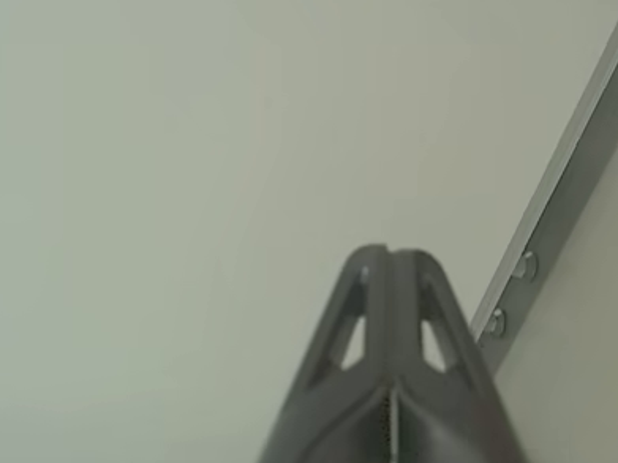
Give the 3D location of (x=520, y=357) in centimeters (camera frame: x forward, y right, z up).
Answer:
(93.8, 25.8, -15.4)

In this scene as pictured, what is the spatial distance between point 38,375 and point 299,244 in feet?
1.063

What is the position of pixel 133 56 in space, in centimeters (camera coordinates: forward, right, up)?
(69.0, -15.4, 15.4)

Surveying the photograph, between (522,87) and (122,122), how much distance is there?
1.253 ft

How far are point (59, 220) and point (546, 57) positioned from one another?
0.497m

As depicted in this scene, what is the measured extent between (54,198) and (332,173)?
0.268 meters

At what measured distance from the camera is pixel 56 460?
952 mm

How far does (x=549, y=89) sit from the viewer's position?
747 millimetres

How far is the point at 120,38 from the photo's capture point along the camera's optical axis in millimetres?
680

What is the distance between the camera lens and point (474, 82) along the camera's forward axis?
73.8cm

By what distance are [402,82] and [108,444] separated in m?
0.555

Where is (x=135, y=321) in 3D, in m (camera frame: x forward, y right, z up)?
(0.854, -0.186, -0.097)

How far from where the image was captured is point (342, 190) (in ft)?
2.594

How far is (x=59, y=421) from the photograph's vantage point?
91.8 cm

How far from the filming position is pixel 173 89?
0.711m

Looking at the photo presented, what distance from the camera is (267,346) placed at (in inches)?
35.20

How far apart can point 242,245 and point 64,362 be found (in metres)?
0.242

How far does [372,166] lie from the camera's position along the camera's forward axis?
0.779 meters
